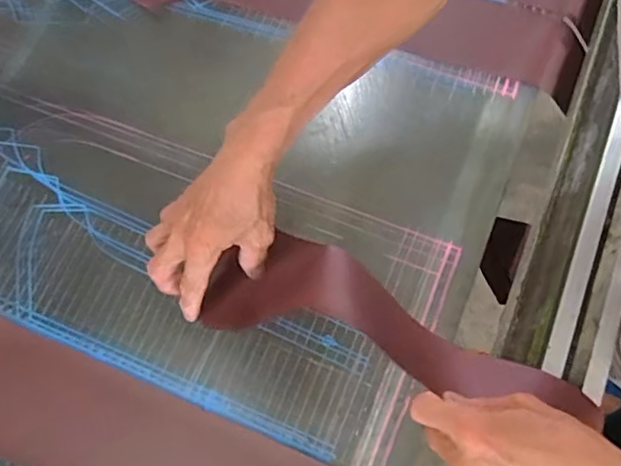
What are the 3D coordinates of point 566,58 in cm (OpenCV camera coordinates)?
(27.1, -18.5, 57.1)

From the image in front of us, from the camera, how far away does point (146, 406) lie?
50.5cm

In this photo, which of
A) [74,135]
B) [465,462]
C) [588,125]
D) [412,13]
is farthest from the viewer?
[74,135]

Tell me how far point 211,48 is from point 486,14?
0.289 meters

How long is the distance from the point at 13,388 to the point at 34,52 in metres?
0.360

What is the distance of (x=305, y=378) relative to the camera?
1.590 ft

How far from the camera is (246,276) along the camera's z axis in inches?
19.72

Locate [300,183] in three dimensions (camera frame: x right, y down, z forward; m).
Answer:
(-0.009, -0.048, 0.542)

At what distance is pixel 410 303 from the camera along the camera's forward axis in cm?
49.8

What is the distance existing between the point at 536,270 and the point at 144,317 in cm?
36.3

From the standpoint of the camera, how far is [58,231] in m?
0.548

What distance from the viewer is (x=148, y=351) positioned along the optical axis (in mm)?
505

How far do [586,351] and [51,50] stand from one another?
62.3cm

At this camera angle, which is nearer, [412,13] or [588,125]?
[412,13]

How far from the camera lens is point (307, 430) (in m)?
0.470

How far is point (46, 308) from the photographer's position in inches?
20.54

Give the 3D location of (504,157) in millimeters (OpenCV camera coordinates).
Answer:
(190, -73, 529)

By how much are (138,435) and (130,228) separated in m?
0.190

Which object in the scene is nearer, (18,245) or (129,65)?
(18,245)

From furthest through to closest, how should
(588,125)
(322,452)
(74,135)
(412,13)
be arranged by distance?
1. (74,135)
2. (588,125)
3. (322,452)
4. (412,13)

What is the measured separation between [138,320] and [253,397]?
12.9 cm

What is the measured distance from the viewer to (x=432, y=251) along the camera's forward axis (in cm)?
50.8

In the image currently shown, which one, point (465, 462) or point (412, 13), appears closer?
point (465, 462)
